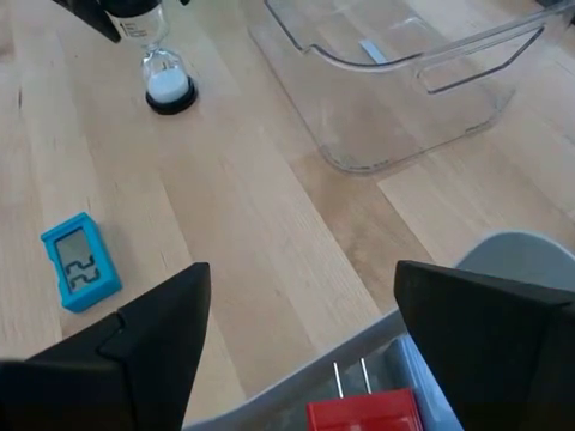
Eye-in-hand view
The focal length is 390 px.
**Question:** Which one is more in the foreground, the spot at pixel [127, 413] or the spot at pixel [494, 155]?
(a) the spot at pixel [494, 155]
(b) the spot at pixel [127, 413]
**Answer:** b

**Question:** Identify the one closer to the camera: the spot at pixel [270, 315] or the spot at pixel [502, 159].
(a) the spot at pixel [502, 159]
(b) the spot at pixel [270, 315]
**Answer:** b

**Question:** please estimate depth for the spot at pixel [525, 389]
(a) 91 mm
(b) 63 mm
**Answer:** b

